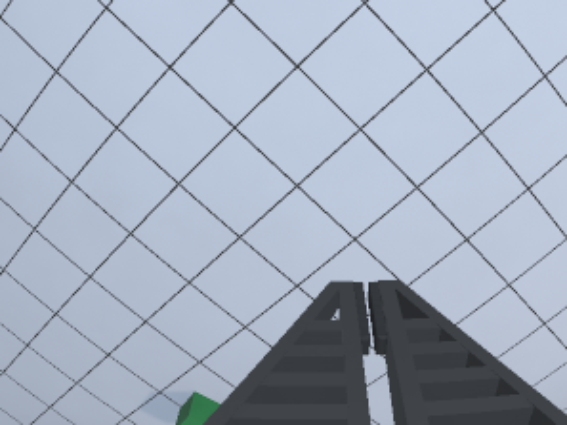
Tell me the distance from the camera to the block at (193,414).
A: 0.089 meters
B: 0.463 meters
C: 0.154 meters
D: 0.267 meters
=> D: 0.267 meters
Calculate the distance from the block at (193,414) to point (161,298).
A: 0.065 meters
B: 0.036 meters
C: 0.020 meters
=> A: 0.065 meters
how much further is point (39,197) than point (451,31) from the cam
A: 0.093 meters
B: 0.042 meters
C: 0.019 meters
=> B: 0.042 meters
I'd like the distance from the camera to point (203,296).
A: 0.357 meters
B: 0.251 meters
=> B: 0.251 meters
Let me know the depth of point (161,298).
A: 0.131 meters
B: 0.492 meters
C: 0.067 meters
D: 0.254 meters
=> D: 0.254 meters
